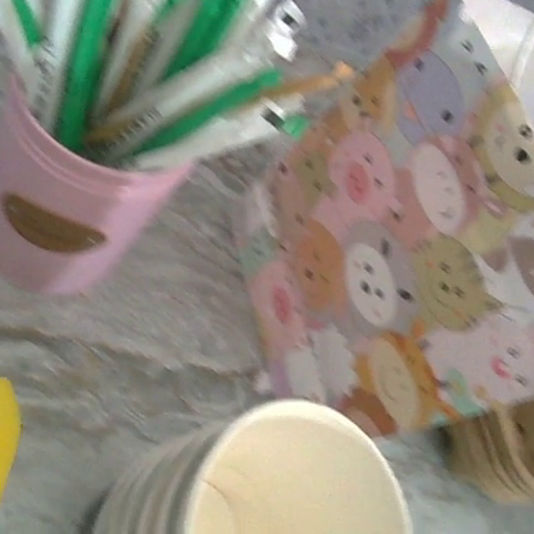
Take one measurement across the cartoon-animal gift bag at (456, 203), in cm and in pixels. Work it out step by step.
True size ~ 20.7 cm
Endpoints: (410, 25), (509, 403)
Apparent size = sqrt((509 - 410)**2 + (403 - 25)**2) = 391 px
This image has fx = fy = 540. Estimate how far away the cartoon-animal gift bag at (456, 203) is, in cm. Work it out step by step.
Distance = focal length * true size / apparent size = 540 * 20.7 / 391 = 28.6 cm
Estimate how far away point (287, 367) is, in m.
0.40
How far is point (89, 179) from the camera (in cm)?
25.5
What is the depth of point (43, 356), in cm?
34.0
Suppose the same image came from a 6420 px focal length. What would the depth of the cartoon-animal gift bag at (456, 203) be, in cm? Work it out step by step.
Distance = focal length * true size / apparent size = 6420 * 20.7 / 391 = 339.9 cm
